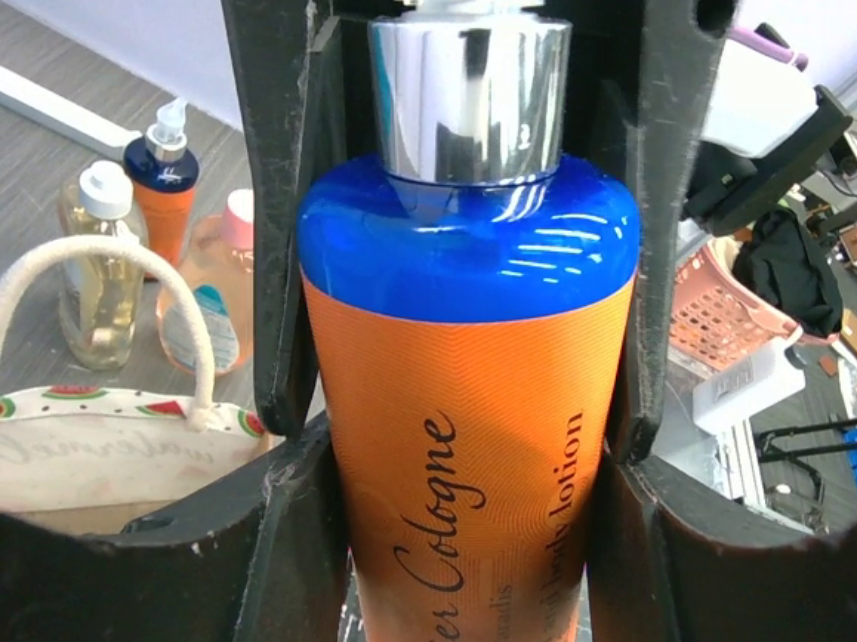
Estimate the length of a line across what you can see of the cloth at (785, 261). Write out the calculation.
Actual size ≈ 16.9 cm
Endpoints: (751, 236), (842, 304)
Size in the image = √((842 - 751)² + (304 - 236)²) = 114 px
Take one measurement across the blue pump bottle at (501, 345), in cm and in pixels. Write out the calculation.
Actual size ≈ 4.9 cm
Endpoints: (316, 343), (621, 347)
Size in the image = √((621 - 316)² + (347 - 343)²) = 305 px
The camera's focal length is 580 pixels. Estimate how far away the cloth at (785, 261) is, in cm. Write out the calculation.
Distance = focal length × actual size / size in the image = 580 × 16.9 / 114 = 86.0 cm
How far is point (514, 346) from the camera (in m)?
0.081
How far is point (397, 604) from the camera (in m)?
0.114
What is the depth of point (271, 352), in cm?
9.6
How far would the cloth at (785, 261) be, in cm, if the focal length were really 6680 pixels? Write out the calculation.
Distance = focal length × actual size / size in the image = 6680 × 16.9 / 114 = 990.3 cm
